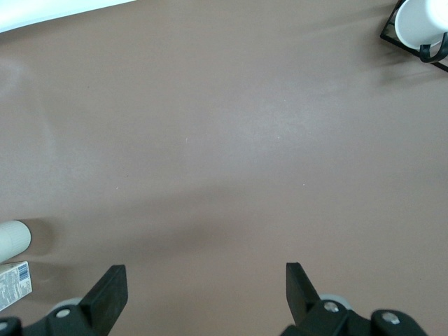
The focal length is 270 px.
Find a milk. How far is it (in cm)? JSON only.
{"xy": [14, 284], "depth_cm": 56.2}
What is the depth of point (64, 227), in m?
0.601
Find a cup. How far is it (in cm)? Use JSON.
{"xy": [12, 238], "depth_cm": 55.2}
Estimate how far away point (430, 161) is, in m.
0.556
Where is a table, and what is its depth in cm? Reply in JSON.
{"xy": [205, 274], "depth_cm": 59.3}
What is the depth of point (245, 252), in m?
0.586
